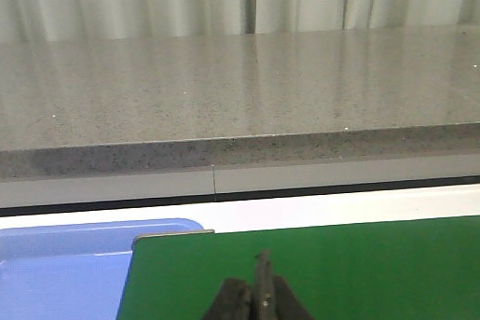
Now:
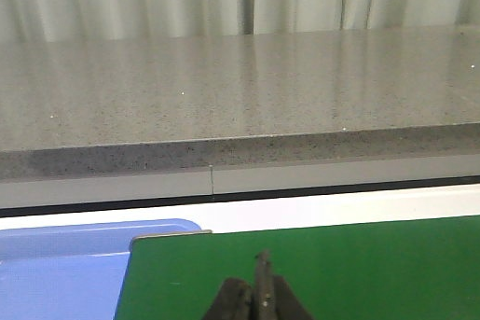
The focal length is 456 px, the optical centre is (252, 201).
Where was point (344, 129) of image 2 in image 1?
[346, 128]
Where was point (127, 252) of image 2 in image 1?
[129, 251]
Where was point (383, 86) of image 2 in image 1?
[385, 85]
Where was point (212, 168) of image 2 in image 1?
[214, 167]
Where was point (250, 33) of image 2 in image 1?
[252, 32]
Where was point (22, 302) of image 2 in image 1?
[25, 301]
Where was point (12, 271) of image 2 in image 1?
[14, 270]
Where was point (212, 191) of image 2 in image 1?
[215, 191]
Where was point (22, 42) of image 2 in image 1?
[24, 41]
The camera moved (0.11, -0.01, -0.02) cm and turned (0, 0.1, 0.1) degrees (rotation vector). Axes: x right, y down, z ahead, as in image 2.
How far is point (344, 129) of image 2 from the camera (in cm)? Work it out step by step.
In image 1: (346, 128)
Lens distortion: small
With the camera's turn undone = (346, 128) rotated by (0, -0.1, -0.1) degrees = (345, 128)
Parallax in x = 345 − 344 = 1 px, too small to triangulate
Depth by eye ≈ 59.7 cm
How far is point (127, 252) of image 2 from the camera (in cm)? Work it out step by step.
In image 1: (129, 251)
Lens distortion: small
With the camera's turn undone = (129, 251) rotated by (0, -0.1, -0.1) degrees = (128, 251)
Parallax in x = 128 − 127 = 1 px, too small to triangulate
Depth by eye ≈ 52.6 cm
